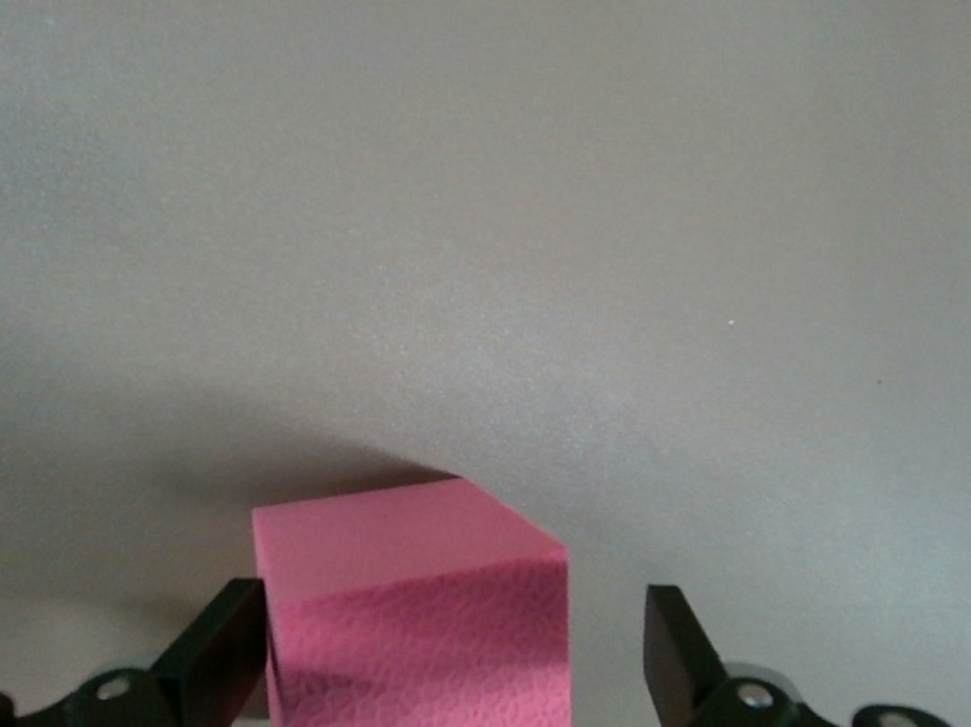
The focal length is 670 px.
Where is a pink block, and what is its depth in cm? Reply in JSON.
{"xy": [417, 599], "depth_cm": 12.5}
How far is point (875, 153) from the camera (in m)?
0.240
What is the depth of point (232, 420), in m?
0.164
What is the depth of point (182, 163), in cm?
15.4
